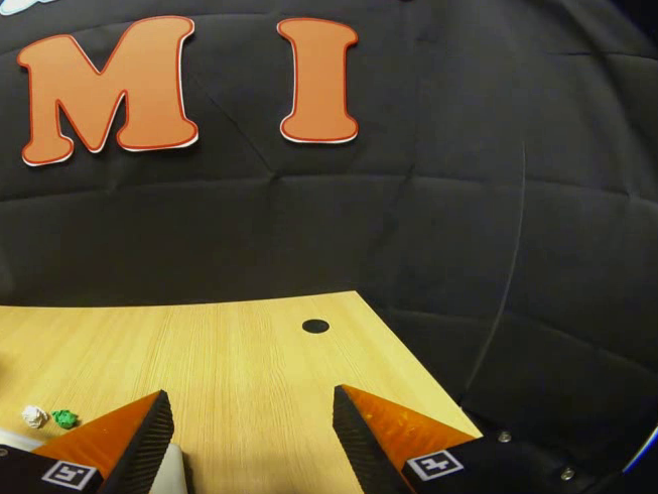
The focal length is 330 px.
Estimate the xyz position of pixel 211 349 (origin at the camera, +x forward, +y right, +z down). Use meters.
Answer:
(0.479, -0.185, 0.193)

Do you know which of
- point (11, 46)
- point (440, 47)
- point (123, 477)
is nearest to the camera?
point (123, 477)

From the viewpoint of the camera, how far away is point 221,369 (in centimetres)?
43.1

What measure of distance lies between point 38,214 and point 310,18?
0.713m

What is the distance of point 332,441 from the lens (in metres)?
0.317

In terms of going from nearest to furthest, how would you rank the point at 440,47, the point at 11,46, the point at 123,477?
the point at 123,477 < the point at 11,46 < the point at 440,47

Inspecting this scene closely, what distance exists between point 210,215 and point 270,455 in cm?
46.7

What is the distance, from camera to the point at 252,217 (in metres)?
0.598

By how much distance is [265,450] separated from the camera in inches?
11.54

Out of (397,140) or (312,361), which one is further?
(397,140)

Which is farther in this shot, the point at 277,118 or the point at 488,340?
the point at 488,340

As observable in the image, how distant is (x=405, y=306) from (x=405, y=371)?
0.328 meters

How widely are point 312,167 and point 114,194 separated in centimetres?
38.1

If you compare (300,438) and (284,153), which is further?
(284,153)

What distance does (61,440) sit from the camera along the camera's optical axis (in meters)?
0.066

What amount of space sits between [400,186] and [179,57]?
52.6 centimetres

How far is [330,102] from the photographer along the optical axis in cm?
57.0

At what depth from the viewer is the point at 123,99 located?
1.400ft

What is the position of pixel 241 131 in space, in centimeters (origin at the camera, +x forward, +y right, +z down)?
(53.3, -14.7, -23.8)

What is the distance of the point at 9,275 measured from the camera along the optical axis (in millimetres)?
444

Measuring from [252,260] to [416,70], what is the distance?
61.2 centimetres

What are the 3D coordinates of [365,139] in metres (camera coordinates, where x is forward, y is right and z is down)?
(0.624, 0.084, -0.243)

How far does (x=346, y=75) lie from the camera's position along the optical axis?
56.8cm
